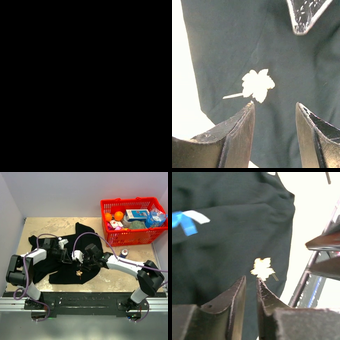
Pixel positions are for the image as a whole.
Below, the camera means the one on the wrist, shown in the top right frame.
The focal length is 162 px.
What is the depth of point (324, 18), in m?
0.20
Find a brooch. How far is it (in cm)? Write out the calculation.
Location: (257, 84)
Edges: (243, 81), (263, 101)
Span in pixels = √((263 − 243)² + (101 − 81)²) = 28 px
True span ≈ 3.9 cm
Distance from the camera = focal length × true span / span in pixels = 162 × 3.9 / 28 = 22.6 cm
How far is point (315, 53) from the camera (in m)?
0.22
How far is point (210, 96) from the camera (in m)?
0.22
